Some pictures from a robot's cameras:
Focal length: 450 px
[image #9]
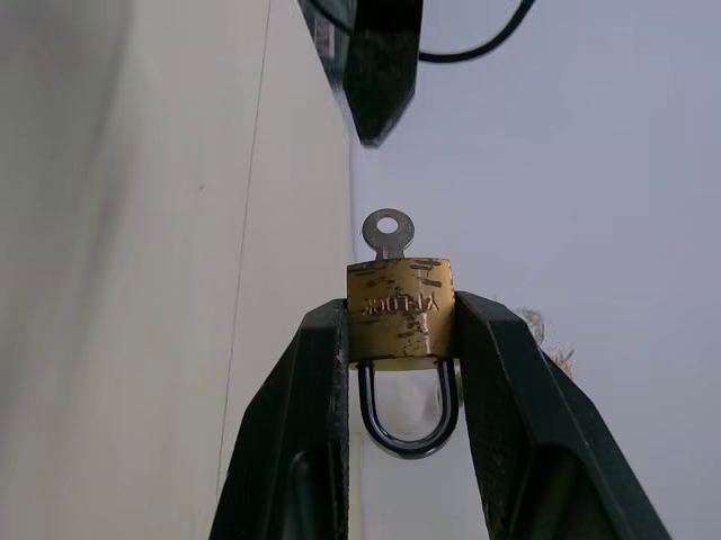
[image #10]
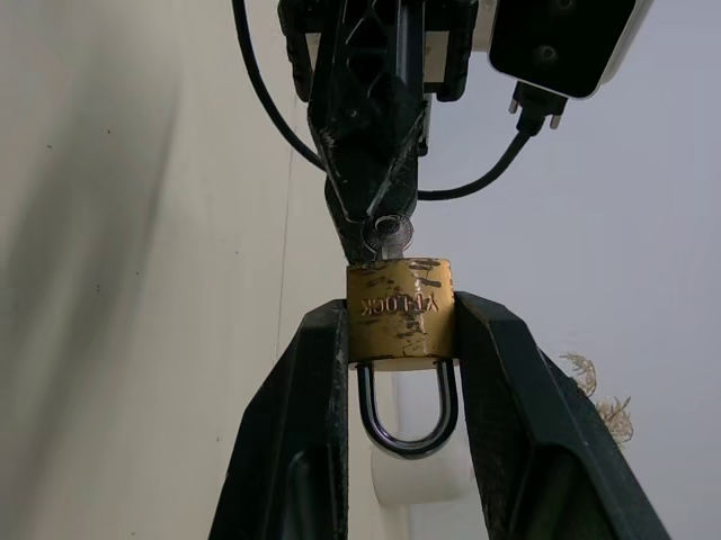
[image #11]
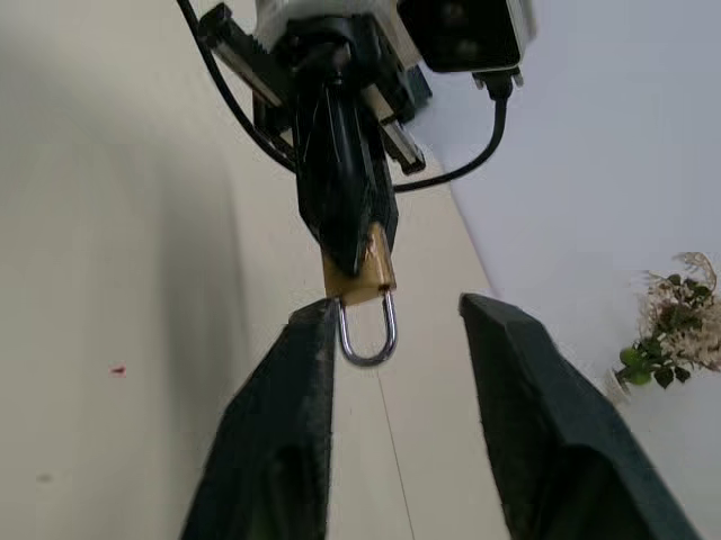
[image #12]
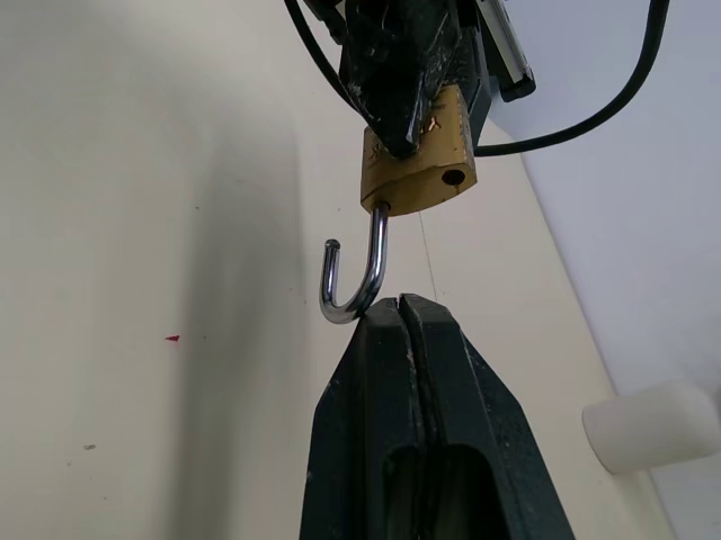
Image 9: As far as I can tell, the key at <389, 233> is eleven centimetres from the camera.
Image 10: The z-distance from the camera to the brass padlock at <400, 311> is nine centimetres.
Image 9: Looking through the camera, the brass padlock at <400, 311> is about nine centimetres away.
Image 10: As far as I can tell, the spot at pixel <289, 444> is six centimetres from the camera.
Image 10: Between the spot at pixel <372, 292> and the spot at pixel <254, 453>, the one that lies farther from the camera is the spot at pixel <372, 292>.
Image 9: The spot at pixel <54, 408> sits nineteen centimetres from the camera.
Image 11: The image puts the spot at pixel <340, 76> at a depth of fifteen centimetres.
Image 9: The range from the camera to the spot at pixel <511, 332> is eight centimetres.
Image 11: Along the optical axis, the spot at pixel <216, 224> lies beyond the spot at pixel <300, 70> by eighteen centimetres.
